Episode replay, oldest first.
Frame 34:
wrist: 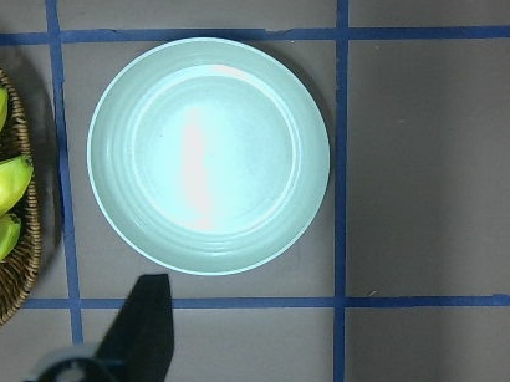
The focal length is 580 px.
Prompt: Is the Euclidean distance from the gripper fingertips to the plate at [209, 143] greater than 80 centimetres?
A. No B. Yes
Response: A

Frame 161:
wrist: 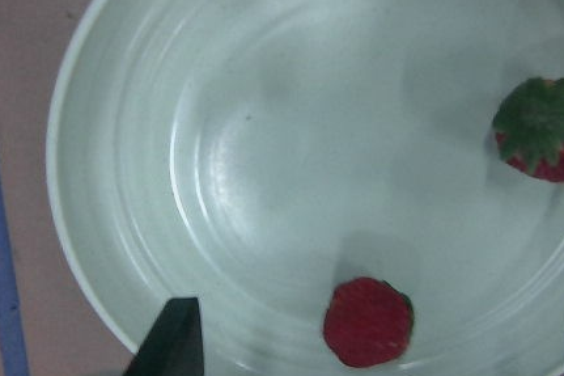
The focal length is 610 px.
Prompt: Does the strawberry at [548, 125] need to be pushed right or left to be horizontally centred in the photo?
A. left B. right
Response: A

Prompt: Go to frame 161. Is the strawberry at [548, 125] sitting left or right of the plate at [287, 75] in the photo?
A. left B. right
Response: B

